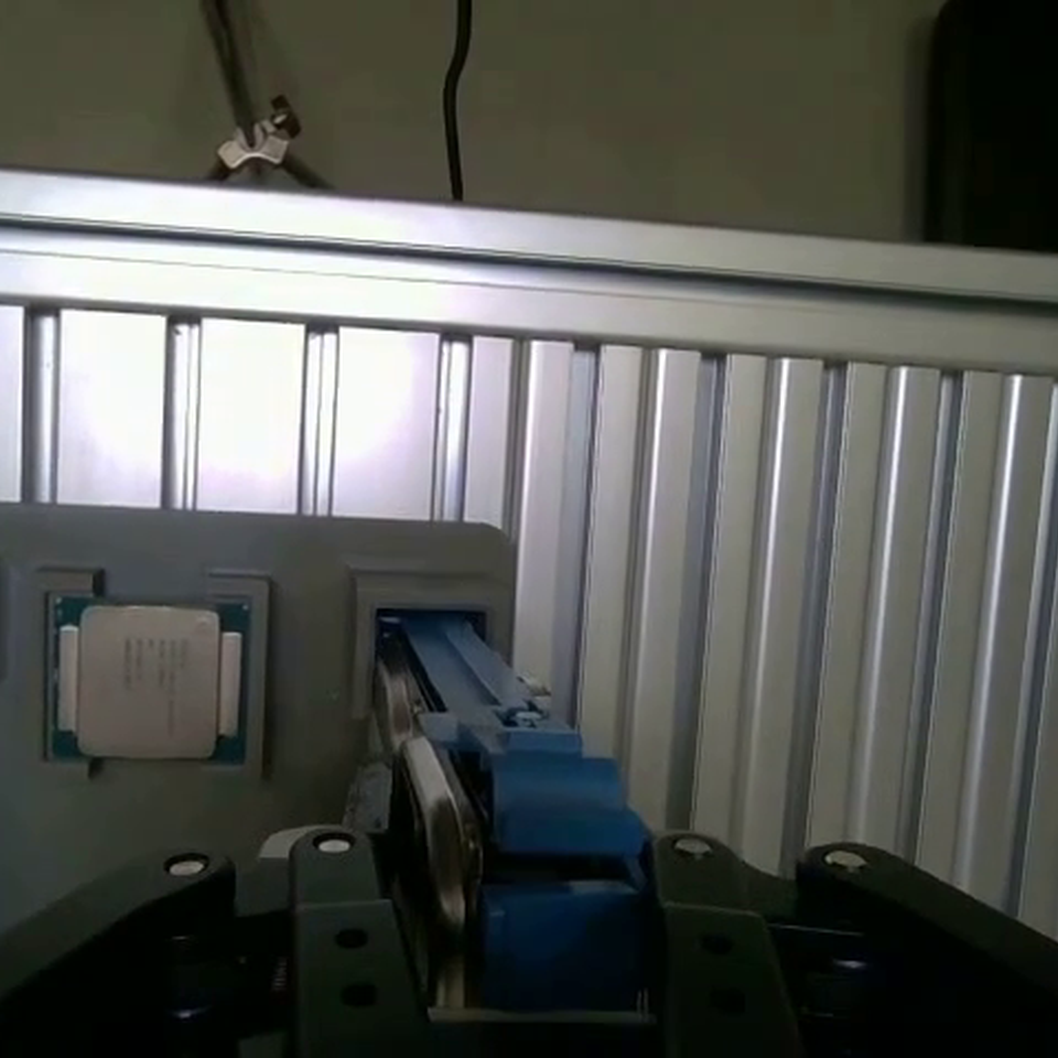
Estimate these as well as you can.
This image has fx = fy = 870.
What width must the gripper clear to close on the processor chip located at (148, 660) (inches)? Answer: About 1.5 in across.
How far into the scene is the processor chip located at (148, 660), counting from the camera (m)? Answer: Roughly 0.236 m.
